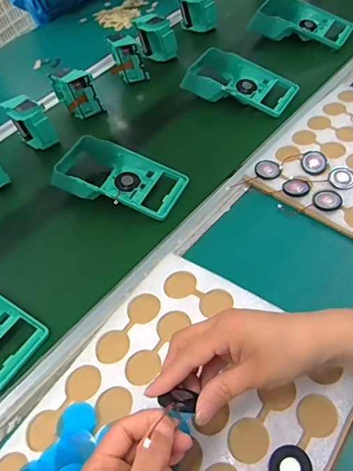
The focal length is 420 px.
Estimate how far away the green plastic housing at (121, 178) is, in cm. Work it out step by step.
Edge pixels: (62, 156), (177, 201)
Real size ≈ 17.2 cm
Size in pixels = √((177 − 62)² + (201 − 156)²) = 123 px
Distance from the camera = focal length × real size ÷ size in pixels = 420 × 17.2 ÷ 123 = 58.7 cm
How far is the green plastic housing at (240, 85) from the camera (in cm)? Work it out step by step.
Edge pixels: (192, 63), (285, 109)
Real size ≈ 17.3 cm
Size in pixels = √((285 − 192)² + (109 − 63)²) = 104 px
Distance from the camera = focal length × real size ÷ size in pixels = 420 × 17.3 ÷ 104 = 69.9 cm
